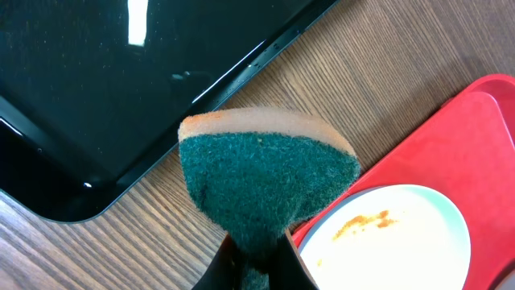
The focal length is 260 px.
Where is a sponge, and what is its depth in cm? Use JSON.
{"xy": [270, 164], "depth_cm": 7.0}
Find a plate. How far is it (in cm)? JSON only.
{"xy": [389, 242], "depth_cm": 24.6}
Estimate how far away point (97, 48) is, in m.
0.16
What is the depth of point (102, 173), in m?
0.18
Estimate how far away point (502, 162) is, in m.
0.26
